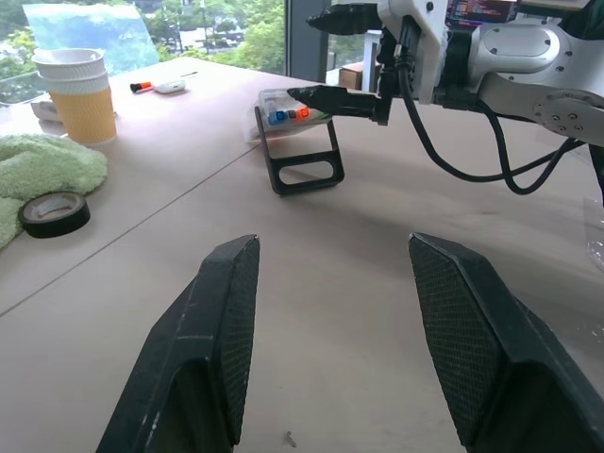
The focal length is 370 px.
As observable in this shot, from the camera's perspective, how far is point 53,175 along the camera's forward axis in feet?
1.098

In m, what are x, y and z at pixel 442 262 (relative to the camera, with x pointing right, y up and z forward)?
(0.030, -0.007, 0.080)

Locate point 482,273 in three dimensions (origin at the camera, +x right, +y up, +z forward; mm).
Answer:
(35, -9, 72)

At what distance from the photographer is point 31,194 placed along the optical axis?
1.048 feet

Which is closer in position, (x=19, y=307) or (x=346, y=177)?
(x=19, y=307)

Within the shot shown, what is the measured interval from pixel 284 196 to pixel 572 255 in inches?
10.24

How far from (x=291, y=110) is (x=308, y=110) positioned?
0.016 metres

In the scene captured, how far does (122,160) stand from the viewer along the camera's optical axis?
1.386ft

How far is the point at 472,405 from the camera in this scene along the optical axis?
6.7cm

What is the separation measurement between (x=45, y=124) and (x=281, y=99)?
32.9 centimetres

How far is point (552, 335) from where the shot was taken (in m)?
0.061

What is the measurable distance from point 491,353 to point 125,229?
321 millimetres

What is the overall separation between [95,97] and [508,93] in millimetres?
418

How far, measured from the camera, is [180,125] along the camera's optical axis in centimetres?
50.8

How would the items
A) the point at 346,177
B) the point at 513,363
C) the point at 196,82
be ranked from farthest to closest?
the point at 196,82
the point at 346,177
the point at 513,363

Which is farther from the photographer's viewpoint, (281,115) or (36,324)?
(281,115)

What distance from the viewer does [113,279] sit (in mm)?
275

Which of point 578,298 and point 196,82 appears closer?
point 578,298

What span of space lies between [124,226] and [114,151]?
0.161 meters

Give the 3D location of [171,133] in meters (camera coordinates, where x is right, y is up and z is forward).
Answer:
(-0.170, 0.124, 0.485)

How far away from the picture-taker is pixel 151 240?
314 mm

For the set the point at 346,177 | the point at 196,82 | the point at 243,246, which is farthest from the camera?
the point at 196,82

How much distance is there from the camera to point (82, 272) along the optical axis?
0.280 m
